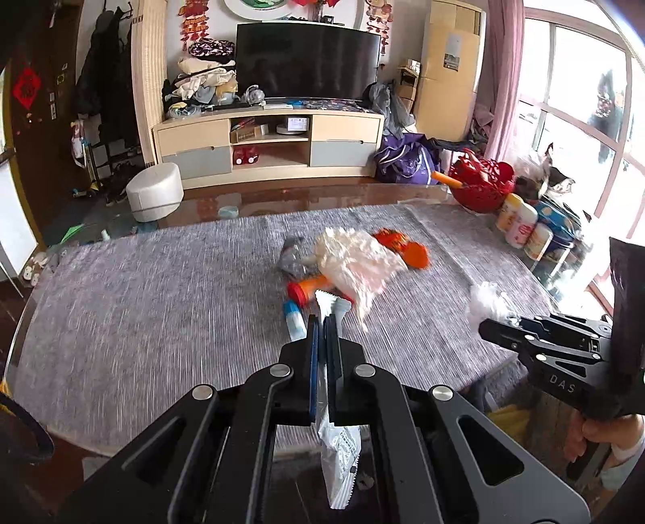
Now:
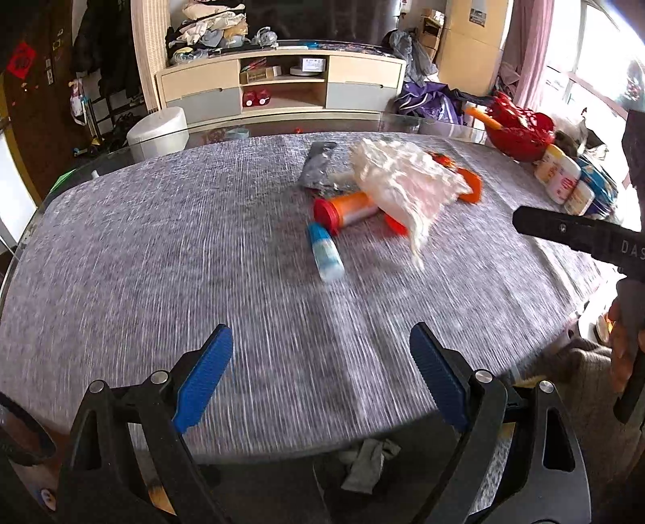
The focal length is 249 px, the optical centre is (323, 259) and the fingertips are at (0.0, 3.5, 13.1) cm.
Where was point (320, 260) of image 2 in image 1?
[291, 328]
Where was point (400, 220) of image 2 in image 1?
[350, 296]
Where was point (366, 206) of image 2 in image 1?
[326, 285]
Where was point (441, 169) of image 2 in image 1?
[384, 252]
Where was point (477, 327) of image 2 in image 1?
[411, 371]
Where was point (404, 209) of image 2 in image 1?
[352, 288]
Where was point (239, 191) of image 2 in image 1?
[233, 271]
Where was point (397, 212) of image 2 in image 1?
[348, 290]
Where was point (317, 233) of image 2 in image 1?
[289, 308]
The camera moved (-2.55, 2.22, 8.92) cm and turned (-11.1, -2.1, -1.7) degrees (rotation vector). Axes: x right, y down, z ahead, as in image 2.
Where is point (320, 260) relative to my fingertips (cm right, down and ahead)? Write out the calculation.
Same point in image 1: (291, 328)
Lens distortion: too large to triangulate
Depth ≈ 19.4 cm
Right of the camera = (x - centre x) · depth / focal length = (320 - 323) · 19.4 / 249 = -0.2 cm
Down from the camera = (y - centre y) · depth / focal length = (260 - 259) · 19.4 / 249 = 0.1 cm
From the fingertips = (right, down, depth) - fingertips = (-0.2, 0.1, 19.4) - (0.0, 3.5, 13.1) = (-0.2, -3.4, 6.3) cm
Would the fingertips close on that exact spot? no
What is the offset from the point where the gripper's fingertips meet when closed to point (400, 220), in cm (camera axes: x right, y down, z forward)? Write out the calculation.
Same point in image 1: (350, 296)
Lens distortion: too large to triangulate
Depth ≈ 21.1 cm
Right of the camera ≈ 6.9 cm
Down from the camera ≈ -3.4 cm
From the fingertips = (right, down, depth) - fingertips = (6.9, -3.4, 21.1) - (0.0, 3.5, 13.1) = (6.9, -6.9, 8.0) cm
Would the fingertips close on that exact spot? no
